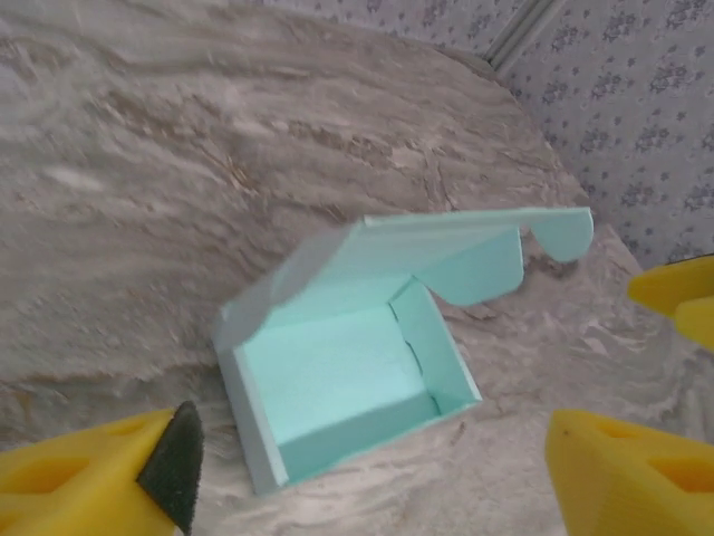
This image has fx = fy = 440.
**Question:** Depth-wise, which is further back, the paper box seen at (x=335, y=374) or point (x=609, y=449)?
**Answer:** I'd go with the paper box seen at (x=335, y=374).

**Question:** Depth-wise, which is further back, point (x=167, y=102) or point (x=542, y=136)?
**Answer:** I'd go with point (x=542, y=136).

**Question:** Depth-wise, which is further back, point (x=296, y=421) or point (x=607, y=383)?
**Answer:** I'd go with point (x=607, y=383).

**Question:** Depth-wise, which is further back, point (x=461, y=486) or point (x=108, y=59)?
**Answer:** I'd go with point (x=108, y=59).

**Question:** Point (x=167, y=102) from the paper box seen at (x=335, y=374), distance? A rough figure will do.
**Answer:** My estimate is 26 centimeters.

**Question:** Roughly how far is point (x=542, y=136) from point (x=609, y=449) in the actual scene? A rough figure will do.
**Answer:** 74 centimeters

